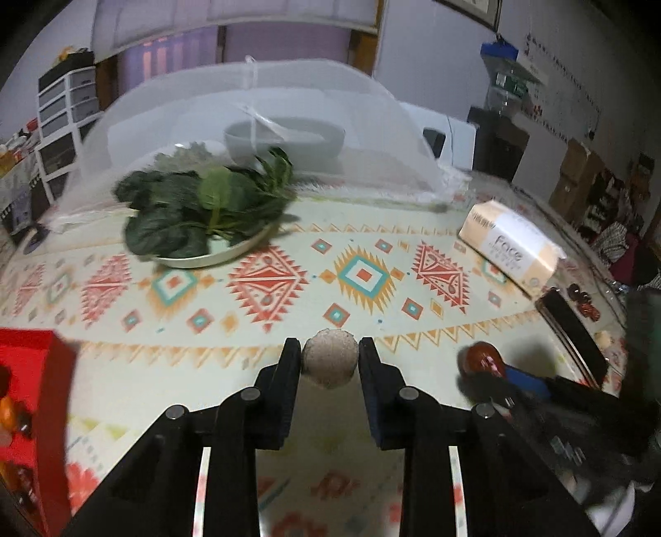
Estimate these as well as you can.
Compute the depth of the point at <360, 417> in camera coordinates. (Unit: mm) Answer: 151 mm
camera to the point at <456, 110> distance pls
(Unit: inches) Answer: 45.3 in
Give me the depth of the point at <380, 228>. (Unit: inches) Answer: 12.1 in
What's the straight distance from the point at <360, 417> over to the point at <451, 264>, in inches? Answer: 8.2 in
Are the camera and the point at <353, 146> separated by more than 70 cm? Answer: no
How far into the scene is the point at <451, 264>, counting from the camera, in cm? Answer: 27.7 cm
